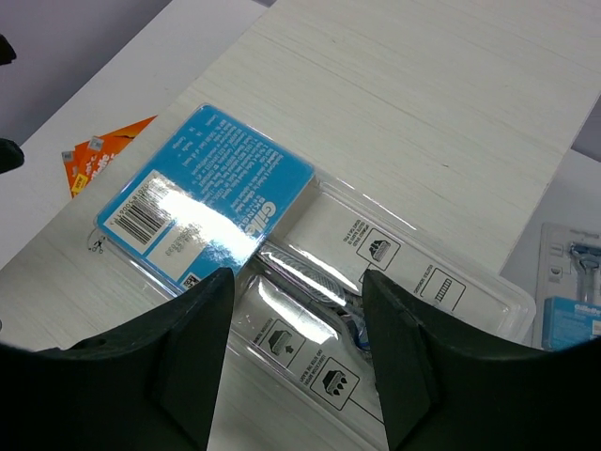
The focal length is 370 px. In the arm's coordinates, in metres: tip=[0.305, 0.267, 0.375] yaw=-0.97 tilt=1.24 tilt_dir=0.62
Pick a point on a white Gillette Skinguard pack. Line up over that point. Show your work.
White Gillette Skinguard pack: pixel (222, 197)
Going straight down, the gripper lands at: (293, 276)
Error right in the image ≈ -0.032 m
Error up in the image ≈ 0.035 m
Image right, in the arm's axes = (cos(yaw), sin(yaw)) = (cos(-0.97), sin(-0.97)) = (0.565, -0.825)
Image up, in the arm's axes = (-sin(yaw), cos(yaw)) = (0.825, 0.565)
Move = error right * image right + error up * image up = -0.032 * (0.565, -0.825) + 0.035 * (0.825, 0.565) = (0.011, 0.046) m
Target = tip + move = (0.305, 0.267) + (0.011, 0.046) = (0.316, 0.313) m
Length of the move = sqrt(0.011^2 + 0.046^2) = 0.047 m
Lined up before the move (within 0.02 m)? 0.047 >= 0.02, so no
